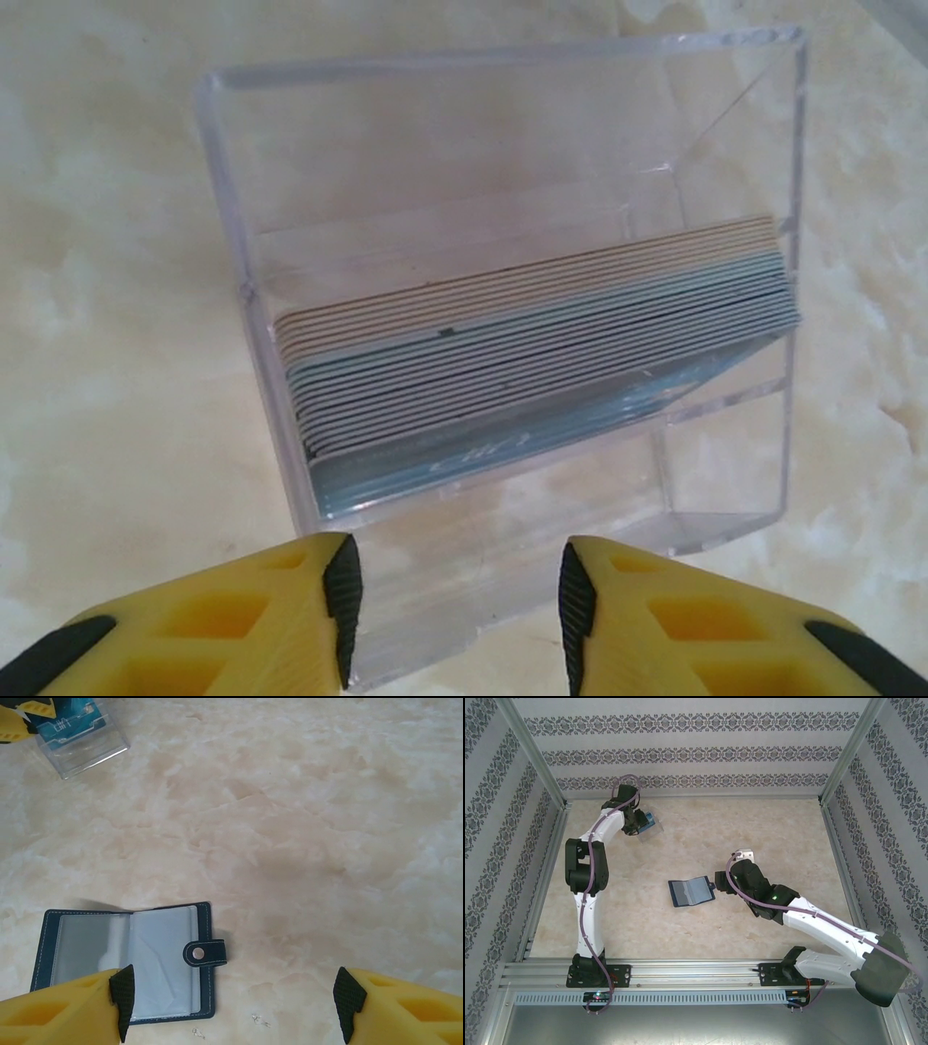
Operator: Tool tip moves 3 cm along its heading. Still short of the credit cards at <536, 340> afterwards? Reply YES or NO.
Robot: NO.
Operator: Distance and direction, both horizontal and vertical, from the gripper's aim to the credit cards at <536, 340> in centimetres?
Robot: 1.2 cm right and 3.4 cm up, roughly.
